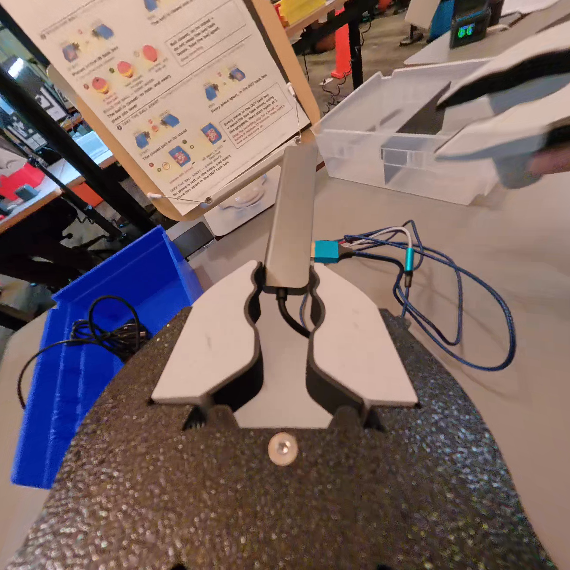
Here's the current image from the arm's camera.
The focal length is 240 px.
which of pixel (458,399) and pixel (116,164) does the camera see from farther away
pixel (116,164)
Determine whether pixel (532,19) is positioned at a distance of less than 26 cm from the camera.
no
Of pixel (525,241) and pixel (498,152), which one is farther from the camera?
pixel (525,241)
